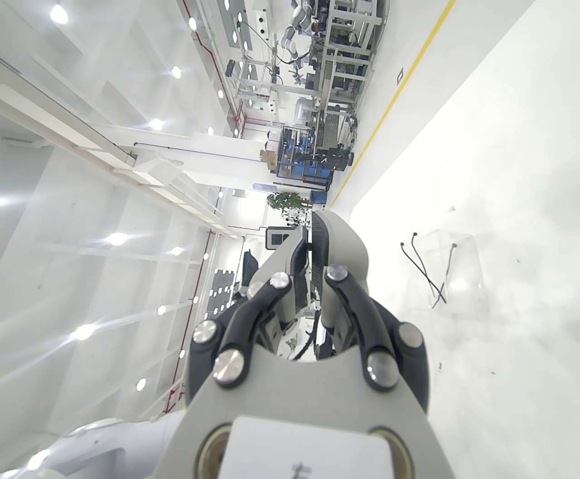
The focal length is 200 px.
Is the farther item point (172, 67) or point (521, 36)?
point (172, 67)

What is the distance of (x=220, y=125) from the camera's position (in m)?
6.232

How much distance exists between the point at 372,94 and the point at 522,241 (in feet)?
11.843

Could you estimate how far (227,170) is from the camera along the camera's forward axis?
5208mm

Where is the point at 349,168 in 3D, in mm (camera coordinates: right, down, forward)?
(798, -1053, 3824)

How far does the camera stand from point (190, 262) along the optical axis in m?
6.309

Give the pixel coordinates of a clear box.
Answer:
(466,254)

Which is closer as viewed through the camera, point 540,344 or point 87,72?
point 540,344

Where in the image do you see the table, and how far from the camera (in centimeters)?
(498, 158), 22.2 centimeters

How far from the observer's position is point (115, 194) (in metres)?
4.263

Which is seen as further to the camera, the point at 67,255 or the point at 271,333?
the point at 67,255

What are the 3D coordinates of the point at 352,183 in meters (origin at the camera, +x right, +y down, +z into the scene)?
(0.786, -0.697, 3.511)

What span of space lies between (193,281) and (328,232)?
761.1cm

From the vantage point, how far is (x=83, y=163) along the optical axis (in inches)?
147.95

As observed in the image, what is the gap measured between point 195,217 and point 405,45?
6.589 m

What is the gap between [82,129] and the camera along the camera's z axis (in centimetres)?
323.1

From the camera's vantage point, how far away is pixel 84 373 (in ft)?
12.123

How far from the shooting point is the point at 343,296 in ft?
0.261

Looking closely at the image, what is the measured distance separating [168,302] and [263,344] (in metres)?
6.962
